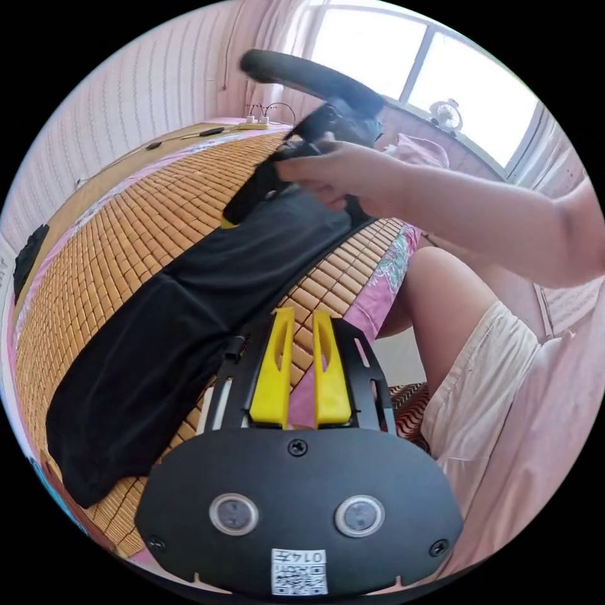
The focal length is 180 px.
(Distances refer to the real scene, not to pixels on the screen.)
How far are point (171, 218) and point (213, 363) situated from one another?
0.339m

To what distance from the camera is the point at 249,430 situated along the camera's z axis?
4.9 cm

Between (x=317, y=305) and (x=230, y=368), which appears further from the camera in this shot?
(x=317, y=305)

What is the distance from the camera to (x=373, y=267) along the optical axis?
0.307 meters

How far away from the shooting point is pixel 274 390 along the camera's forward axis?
6.9 cm

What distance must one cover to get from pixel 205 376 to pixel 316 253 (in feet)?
0.797

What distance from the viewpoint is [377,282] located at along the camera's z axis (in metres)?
0.301

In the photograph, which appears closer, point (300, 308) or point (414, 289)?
point (300, 308)

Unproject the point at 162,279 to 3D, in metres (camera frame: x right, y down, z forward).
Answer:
(-0.231, -0.047, 0.232)

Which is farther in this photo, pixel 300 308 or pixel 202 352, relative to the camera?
pixel 300 308

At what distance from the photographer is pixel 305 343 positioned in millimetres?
227

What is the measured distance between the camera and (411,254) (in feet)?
1.268

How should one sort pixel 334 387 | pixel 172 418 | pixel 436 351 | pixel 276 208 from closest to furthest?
pixel 334 387 < pixel 172 418 < pixel 436 351 < pixel 276 208

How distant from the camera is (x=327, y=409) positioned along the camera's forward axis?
0.062 m

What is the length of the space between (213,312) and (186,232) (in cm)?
20.1

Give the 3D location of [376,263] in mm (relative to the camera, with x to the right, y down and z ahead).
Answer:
(136, -85, 313)

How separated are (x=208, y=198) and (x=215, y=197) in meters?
0.019

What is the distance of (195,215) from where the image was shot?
309mm

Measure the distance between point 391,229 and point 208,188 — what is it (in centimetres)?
47.2

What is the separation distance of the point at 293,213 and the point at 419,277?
29.1 cm

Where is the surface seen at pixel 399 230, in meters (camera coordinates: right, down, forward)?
(0.236, -0.192, 0.381)

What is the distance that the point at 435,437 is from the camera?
0.170 m

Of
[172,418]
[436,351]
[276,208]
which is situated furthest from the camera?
[276,208]
